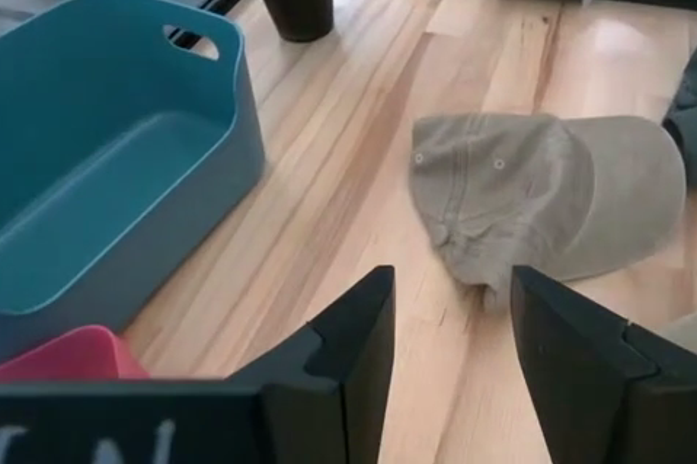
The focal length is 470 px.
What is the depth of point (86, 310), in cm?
27.9
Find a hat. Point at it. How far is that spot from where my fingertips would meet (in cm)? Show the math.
Where the fingertips would meet: at (456, 290), depth ~ 11.0 cm
Hat: at (549, 194), depth ~ 29.7 cm
Ahead = object depth - fingertip depth = 29.7 - 11.0 = 18.7 cm
Right of the fingertips ~ 7.6 cm
Down from the fingertips ~ -2.8 cm
Straight-line distance = sqrt(ahead**2 + right**2 + down**2) = sqrt(18.7**2 + 7.6**2 + (-2.8)**2) = 20.4 cm
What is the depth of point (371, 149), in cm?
42.2
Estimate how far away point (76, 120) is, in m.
0.399
